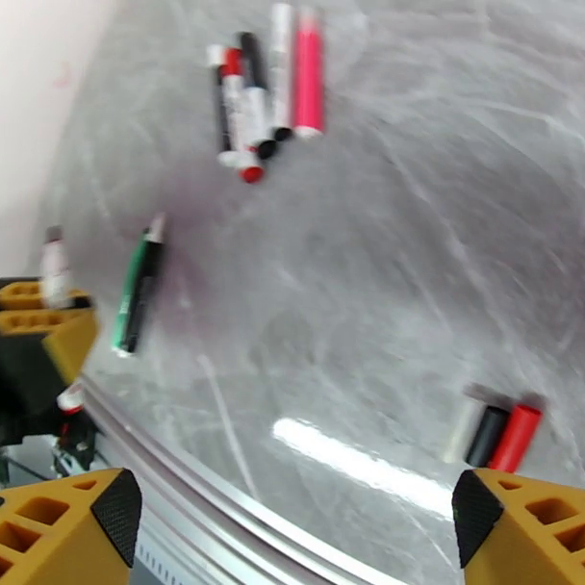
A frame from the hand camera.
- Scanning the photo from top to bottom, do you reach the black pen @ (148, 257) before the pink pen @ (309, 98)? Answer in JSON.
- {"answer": "no"}
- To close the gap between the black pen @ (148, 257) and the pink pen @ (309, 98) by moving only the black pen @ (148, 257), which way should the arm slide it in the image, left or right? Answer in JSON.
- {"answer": "right"}
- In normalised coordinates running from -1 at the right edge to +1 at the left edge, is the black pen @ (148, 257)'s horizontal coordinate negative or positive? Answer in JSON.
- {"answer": "positive"}
